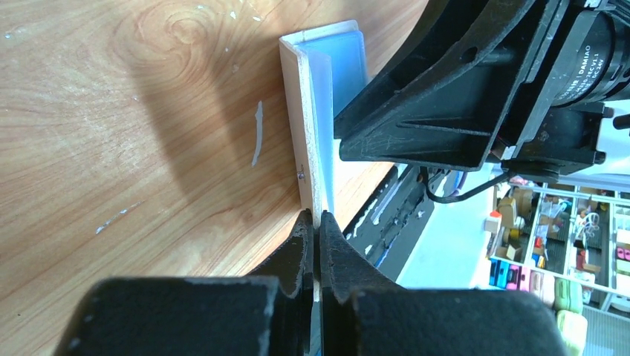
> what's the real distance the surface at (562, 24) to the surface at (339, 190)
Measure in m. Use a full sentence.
As the crow flies, the surface at (562, 24) to the surface at (339, 190) is 0.156m.
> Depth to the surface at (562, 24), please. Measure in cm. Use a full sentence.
The surface at (562, 24) has a depth from the camera of 14.0cm.
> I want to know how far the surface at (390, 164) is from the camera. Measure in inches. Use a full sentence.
In this image, the depth of the surface at (390, 164) is roughly 11.9in.
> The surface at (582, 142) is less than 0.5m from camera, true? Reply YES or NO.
YES.
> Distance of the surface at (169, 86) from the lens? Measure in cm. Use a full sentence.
Along the camera's viewing axis, the surface at (169, 86) is 12.8cm out.
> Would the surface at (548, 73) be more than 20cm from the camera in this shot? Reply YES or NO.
NO.
